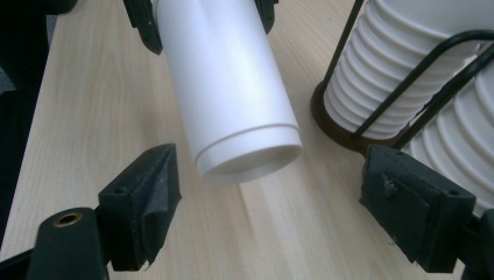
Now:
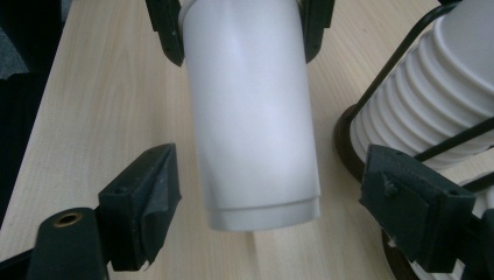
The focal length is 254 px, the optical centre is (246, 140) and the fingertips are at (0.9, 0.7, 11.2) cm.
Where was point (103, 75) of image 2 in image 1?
[92, 77]
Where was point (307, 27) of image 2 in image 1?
[259, 3]
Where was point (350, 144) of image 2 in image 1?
[325, 111]
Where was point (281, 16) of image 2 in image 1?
out of view
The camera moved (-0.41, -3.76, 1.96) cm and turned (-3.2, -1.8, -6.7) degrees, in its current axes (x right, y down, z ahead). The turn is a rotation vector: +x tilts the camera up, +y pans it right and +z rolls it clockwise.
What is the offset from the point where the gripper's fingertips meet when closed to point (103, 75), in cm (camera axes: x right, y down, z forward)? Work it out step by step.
In image 1: (92, 77)
Lens distortion: small
Without the rotation = (92, 77) rotated by (3.2, 1.8, 6.7) degrees = (109, 46)
Shift in y = 46 - 75 = -29 px
Pixels from centre = 46 - 140 = -94 px
Depth = (focal length * move down - pixels from centre * move ahead) / shift = (254 * (-3.76) - (-94) * 1.96) / (-29) = (-955.04 - (-184.24)) / (-29) = -770.8 / (-29) = 26.6 cm
Right of the camera ≈ -15.2 cm
Down from the camera ≈ -6.8 cm
Offset = (right, down, depth) - fingertips = (-15.2, -6.8, 26.6) - (0.9, 0.7, 11.2) = (-16.1, -7.5, 15.4) cm
Would closing now pinch that exact spot? no
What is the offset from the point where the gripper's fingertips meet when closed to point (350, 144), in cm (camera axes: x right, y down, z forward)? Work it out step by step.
In image 1: (325, 111)
Lens distortion: small
Without the rotation = (325, 111) rotated by (3.2, 1.8, 6.7) degrees = (338, 106)
Shift in y = 106 - 144 = -38 px
Pixels from centre = 106 - 140 = -34 px
Depth = (focal length * move down - pixels from centre * move ahead) / shift = (254 * (-3.76) - (-34) * 1.96) / (-38) = (-955.04 - (-66.64)) / (-38) = -888.4 / (-38) = 23.4 cm
Right of the camera = (x - centre x) * depth / focal length = (350 - 246) * 23.4 / 254 = 9.6 cm
Down from the camera = (y - centre y) * depth / focal length = (144 - 140) * 23.4 / 254 = 0.4 cm
Offset = (right, down, depth) - fingertips = (9.6, 0.4, 23.4) - (0.9, 0.7, 11.2) = (8.7, -0.3, 12.2) cm
Would closing now pinch that exact spot? no
